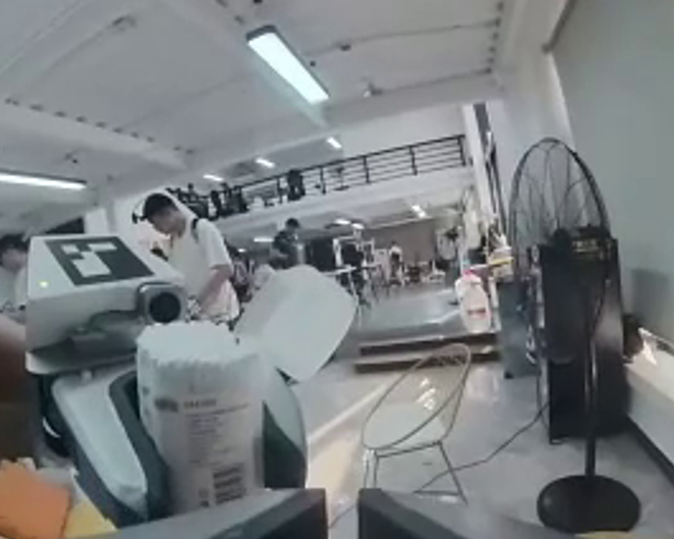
nearer of the point at [362, 247] and the point at [41, 75]:
The point at [41, 75].
line length the point at [41, 75] to the point at [141, 118]:
1.20 metres.
the point at [548, 456] ↔ the point at [64, 265] distance:
2.19 metres.
